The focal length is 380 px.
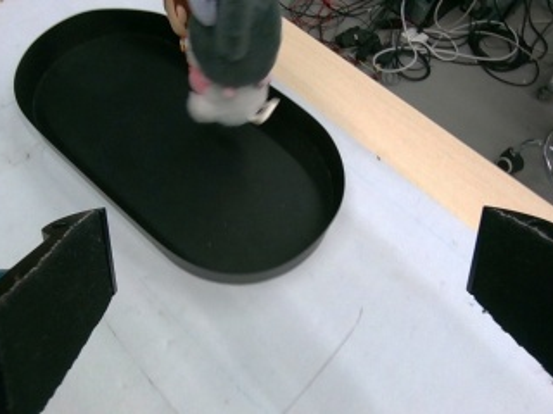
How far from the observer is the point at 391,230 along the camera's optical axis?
0.964 feet

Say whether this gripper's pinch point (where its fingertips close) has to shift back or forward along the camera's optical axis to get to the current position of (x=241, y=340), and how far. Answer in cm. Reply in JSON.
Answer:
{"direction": "forward", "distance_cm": 13.5}

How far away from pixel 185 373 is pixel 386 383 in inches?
5.06

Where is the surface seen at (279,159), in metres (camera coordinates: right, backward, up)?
(0.001, -0.309, 0.039)

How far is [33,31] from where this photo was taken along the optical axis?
13.83 inches

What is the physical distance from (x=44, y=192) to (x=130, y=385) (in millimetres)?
160

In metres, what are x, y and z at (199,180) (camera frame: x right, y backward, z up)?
(-0.061, -0.295, 0.021)

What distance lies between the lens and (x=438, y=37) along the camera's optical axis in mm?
1345

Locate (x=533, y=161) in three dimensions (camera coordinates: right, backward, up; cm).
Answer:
(73.1, -112.1, 13.1)

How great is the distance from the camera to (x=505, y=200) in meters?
0.338

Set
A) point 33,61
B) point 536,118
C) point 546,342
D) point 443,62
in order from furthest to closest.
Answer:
point 443,62, point 536,118, point 33,61, point 546,342

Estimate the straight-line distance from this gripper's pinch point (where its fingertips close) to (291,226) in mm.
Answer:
173

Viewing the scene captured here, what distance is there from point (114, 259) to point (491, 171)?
1.080 ft

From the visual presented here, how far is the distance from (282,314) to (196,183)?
120 mm

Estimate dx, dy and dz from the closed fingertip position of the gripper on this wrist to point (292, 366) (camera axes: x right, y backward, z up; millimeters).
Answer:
(9, -131, -97)

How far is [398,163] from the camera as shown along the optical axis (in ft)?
1.125

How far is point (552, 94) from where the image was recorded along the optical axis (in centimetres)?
123.8

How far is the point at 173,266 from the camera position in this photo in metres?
0.264

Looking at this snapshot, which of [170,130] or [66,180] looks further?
[170,130]

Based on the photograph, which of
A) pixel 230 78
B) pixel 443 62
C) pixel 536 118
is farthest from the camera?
pixel 443 62

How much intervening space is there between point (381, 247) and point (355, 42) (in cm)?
116.4

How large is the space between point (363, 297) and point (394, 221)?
67 mm

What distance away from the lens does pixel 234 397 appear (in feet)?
0.762

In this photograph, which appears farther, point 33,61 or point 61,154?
point 33,61

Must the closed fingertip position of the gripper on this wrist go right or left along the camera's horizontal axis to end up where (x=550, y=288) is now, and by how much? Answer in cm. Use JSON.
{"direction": "right", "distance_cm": 5.2}

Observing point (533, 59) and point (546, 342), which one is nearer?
point (546, 342)

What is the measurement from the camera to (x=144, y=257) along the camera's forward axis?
26.4 centimetres
